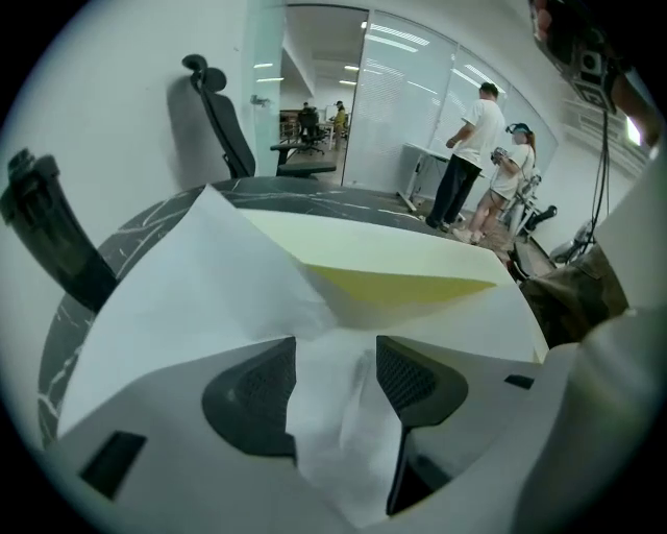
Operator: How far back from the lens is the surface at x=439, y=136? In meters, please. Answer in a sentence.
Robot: In this image, the depth of the surface at x=439, y=136 is roughly 1.53 m.
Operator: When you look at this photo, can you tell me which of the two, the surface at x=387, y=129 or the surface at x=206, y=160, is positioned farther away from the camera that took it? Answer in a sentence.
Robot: As for the surface at x=387, y=129 and the surface at x=206, y=160, the farther away is the surface at x=387, y=129.
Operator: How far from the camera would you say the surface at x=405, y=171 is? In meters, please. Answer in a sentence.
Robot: The photo places the surface at x=405, y=171 at a depth of 1.97 m.
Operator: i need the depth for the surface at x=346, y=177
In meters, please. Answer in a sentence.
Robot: From where the picture was taken, the surface at x=346, y=177 is about 2.17 m away.
